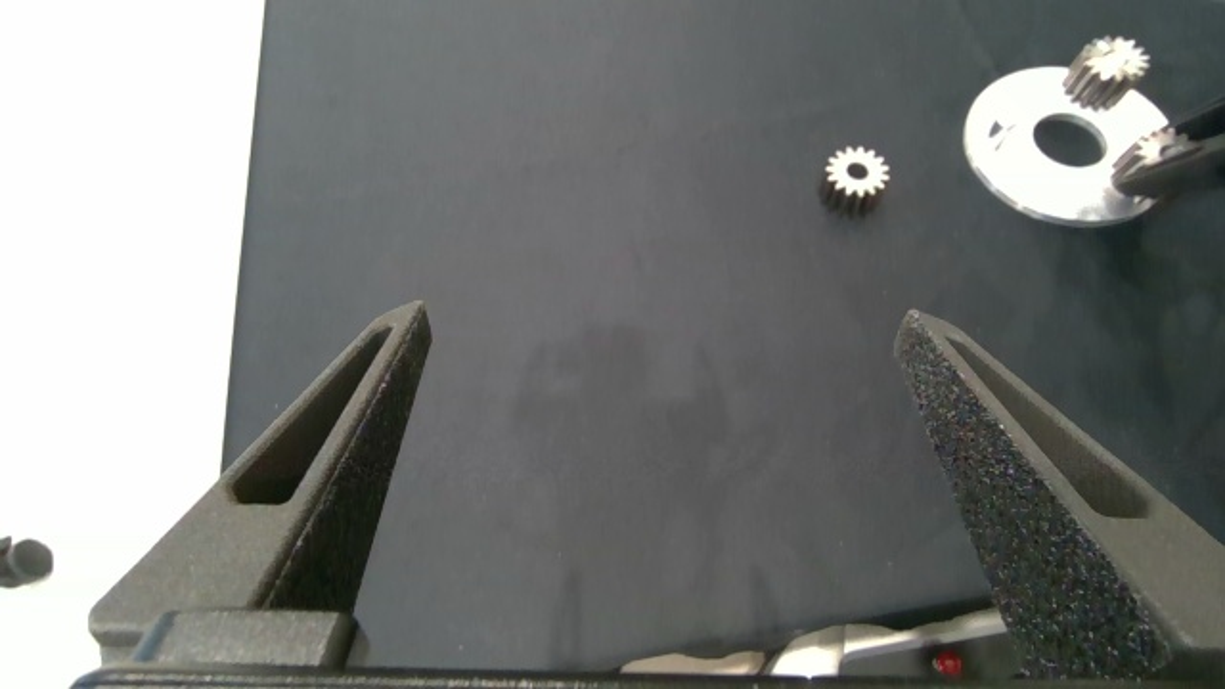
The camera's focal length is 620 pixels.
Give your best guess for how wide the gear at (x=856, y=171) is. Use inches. 1.6 in
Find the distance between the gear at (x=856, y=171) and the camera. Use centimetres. Maybe 43.5 cm.
